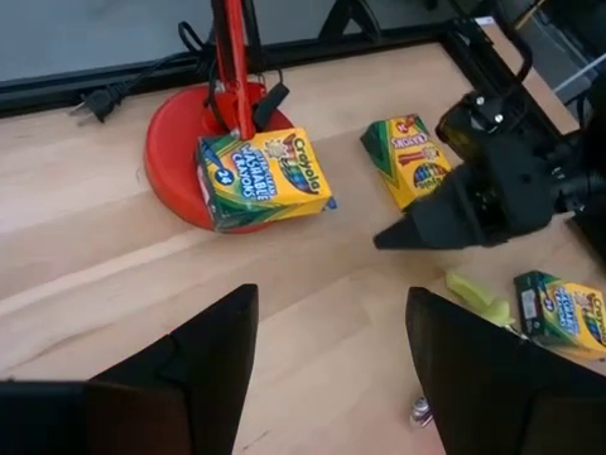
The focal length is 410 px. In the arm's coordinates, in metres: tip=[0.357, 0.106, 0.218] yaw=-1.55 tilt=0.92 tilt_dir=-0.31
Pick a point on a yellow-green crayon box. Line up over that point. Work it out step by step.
Yellow-green crayon box: at (261, 178)
Going straight down, the gripper lands at: (185, 397)
Error right in the picture ≈ 0.032 m
Error up in the picture ≈ 0.161 m
Picture right, in the arm's axes = (cos(yaw), sin(yaw)) = (cos(-1.55), sin(-1.55)) = (0.021, -1.000)
Picture up, in the arm's axes = (-sin(yaw), cos(yaw)) = (1.000, 0.021)
Move = error right × picture right + error up × picture up = 0.032 × (0.021, -1.000) + 0.161 × (1.000, 0.021) = (0.162, -0.029) m
Goal = tip + move = (0.357, 0.106) + (0.162, -0.029) = (0.519, 0.077) m
Distance to move = √(0.162² + (-0.029)²) = 0.165 m
Lined up before moving (within 0.02 m)? 0.165 ≥ 0.02, so no
